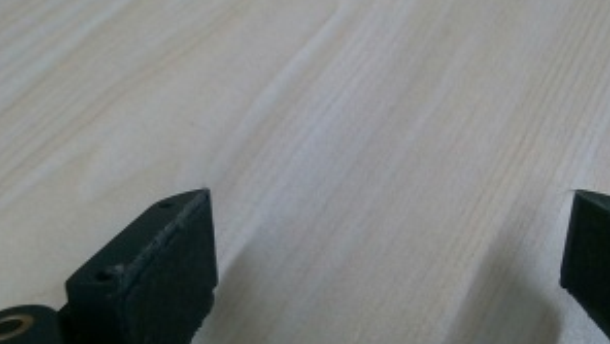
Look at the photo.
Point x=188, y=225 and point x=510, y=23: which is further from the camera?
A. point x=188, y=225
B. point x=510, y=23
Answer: B
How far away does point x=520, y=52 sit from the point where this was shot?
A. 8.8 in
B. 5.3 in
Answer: B
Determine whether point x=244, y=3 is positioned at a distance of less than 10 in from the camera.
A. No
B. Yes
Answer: B
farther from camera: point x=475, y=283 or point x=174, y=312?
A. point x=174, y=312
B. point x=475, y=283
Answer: B
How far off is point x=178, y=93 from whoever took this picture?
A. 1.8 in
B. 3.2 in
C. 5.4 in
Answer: C
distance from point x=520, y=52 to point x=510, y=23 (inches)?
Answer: 0.5 in
